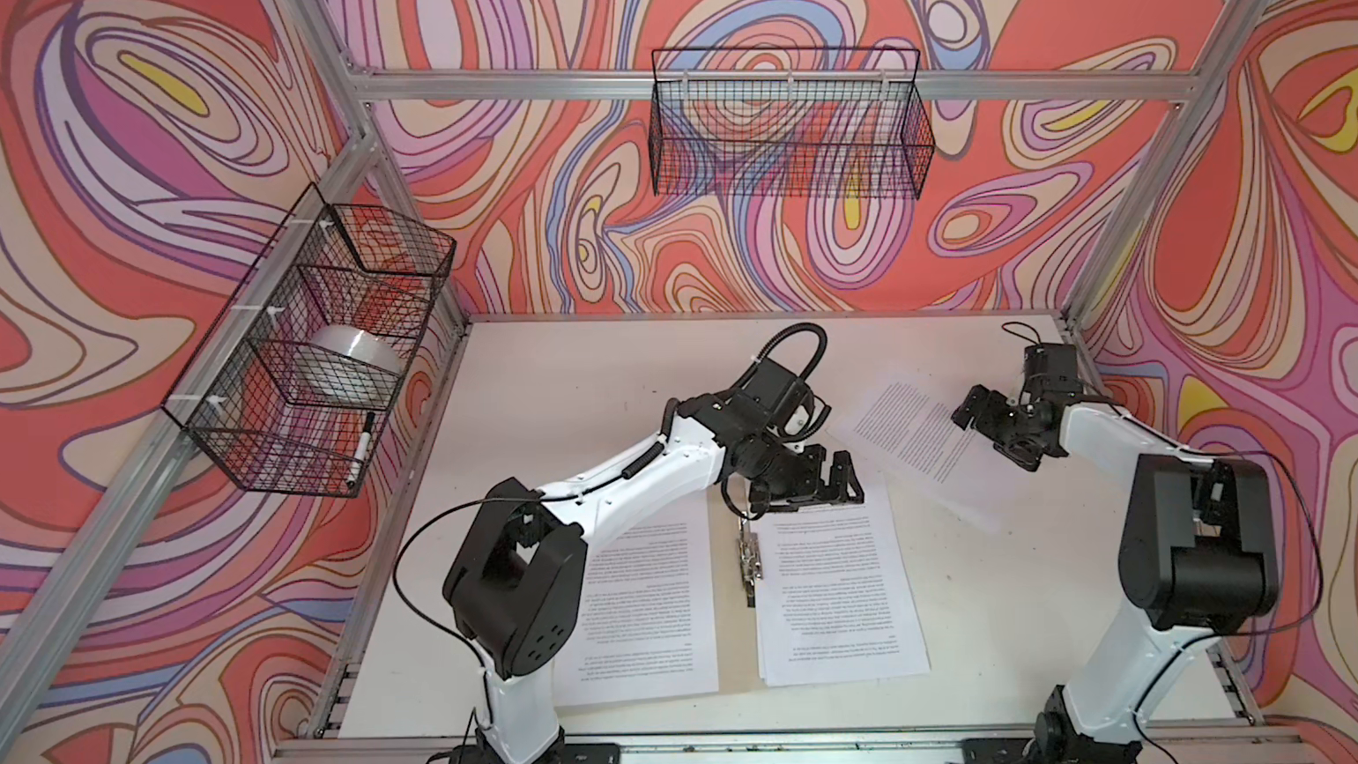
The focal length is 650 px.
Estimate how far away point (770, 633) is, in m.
0.855
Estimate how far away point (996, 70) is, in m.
0.936
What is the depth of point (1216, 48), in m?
0.881
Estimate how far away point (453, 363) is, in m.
1.220
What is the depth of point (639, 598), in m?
0.889
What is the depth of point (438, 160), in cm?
101.7
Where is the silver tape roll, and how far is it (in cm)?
(345, 365), 71.1 cm
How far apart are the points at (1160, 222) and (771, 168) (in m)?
0.635
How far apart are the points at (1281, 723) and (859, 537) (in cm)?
56.0
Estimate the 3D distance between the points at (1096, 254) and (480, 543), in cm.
116.3
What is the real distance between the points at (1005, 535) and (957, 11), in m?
0.743
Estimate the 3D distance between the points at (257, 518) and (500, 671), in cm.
46.0
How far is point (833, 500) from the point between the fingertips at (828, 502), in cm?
10.0
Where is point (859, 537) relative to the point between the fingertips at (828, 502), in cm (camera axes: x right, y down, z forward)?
5.9, 6.9, 10.1
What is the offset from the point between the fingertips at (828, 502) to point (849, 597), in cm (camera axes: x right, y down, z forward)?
3.6, 14.1, 5.0
